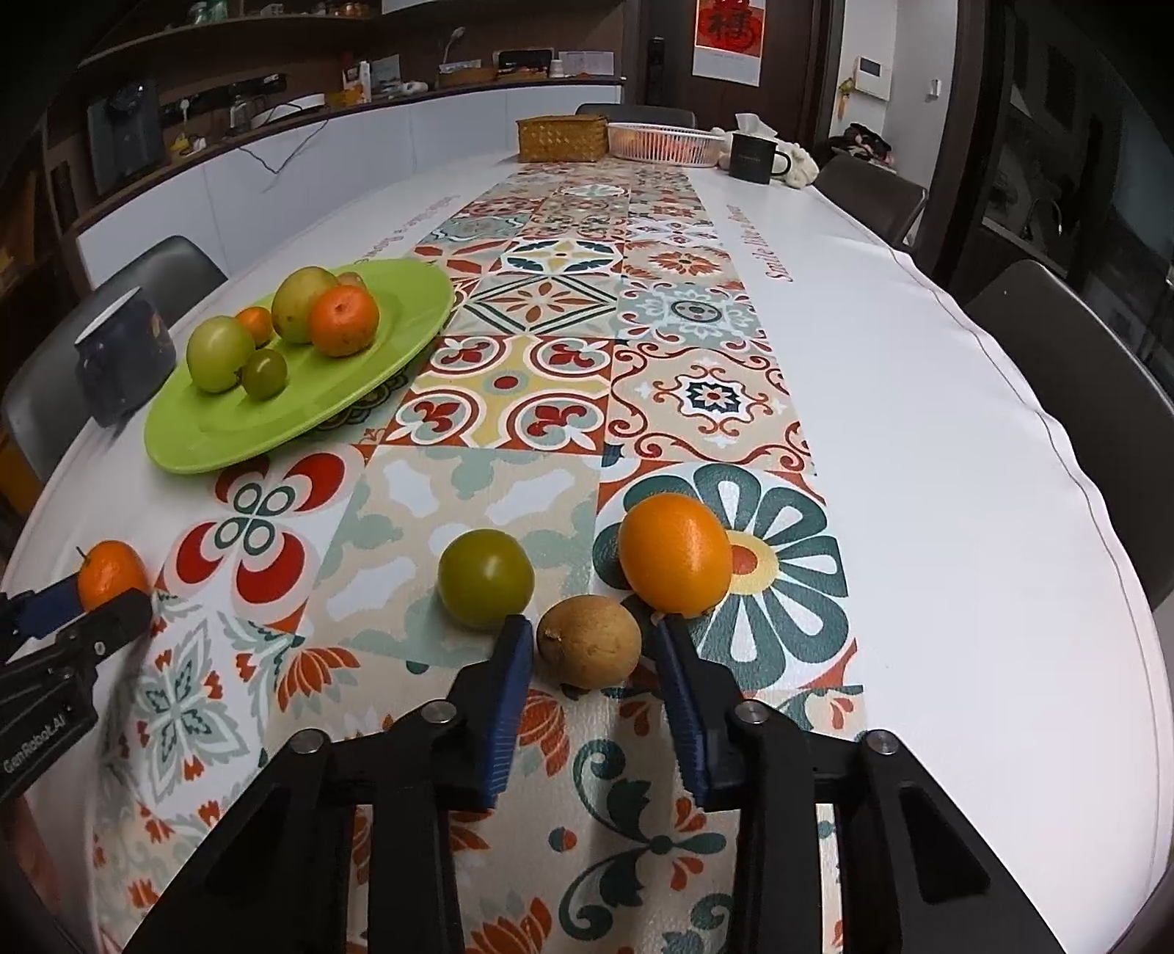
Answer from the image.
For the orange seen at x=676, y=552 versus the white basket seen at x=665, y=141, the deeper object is the white basket.
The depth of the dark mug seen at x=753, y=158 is 61.9 cm.
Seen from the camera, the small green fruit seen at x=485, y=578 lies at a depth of 11.9 cm.
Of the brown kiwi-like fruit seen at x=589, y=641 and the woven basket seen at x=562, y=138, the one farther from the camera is the woven basket.
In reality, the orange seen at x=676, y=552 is 3.7 cm wide.
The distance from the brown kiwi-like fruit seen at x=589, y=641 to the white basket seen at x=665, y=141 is 92.0 cm.
